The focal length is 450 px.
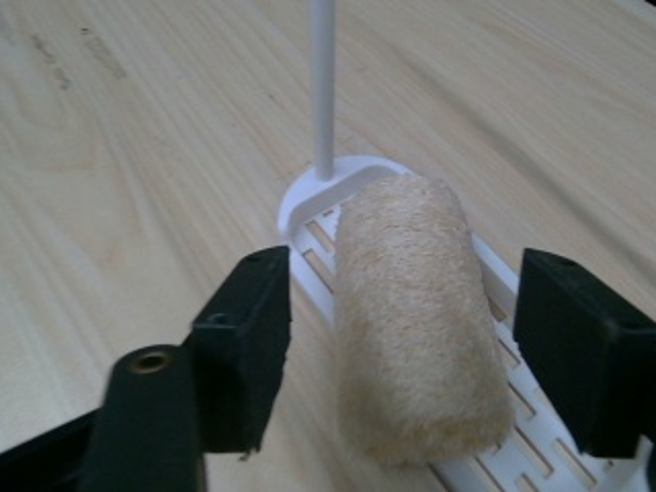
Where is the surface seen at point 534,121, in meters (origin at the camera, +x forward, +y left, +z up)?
(0.224, -0.107, 0.065)

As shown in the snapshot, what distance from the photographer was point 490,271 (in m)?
0.167

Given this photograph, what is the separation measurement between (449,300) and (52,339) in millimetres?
144

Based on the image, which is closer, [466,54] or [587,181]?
[587,181]

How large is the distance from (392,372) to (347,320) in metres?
0.022

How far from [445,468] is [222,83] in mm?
207

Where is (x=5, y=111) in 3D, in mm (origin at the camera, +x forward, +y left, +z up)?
(228, 157, 66)

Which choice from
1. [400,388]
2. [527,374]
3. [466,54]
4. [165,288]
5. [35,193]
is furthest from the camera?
[466,54]

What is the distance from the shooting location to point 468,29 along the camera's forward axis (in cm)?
26.2

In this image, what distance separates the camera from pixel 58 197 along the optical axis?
0.660ft

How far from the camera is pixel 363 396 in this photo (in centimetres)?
11.8

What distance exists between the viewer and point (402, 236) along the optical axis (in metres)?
0.132

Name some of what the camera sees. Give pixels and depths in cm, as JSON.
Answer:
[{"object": "beige loofah roll", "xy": [415, 308], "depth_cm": 11.9}]

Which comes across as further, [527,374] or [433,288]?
[527,374]

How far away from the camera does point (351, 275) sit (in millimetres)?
135

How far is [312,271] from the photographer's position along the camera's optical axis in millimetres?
177

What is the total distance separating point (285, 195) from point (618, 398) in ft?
0.459

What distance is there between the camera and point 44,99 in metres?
0.232
